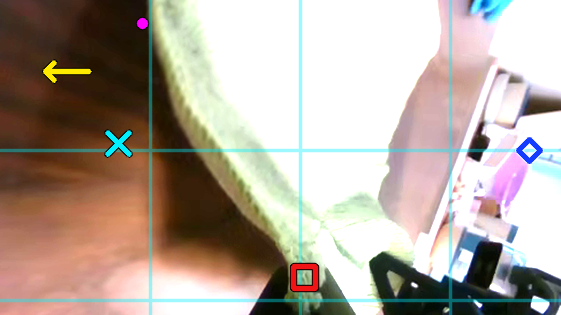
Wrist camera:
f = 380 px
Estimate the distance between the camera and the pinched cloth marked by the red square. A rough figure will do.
Approx. 3 inches
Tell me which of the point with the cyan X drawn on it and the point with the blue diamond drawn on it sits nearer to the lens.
The point with the cyan X drawn on it
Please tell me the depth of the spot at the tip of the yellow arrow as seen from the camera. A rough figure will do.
Approx. 3 inches
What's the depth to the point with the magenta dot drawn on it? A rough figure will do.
Approx. 4 inches
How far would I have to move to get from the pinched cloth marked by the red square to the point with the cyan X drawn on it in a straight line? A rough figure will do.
Approx. 3 inches
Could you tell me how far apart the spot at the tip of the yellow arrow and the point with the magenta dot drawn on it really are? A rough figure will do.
Approx. 1 inch
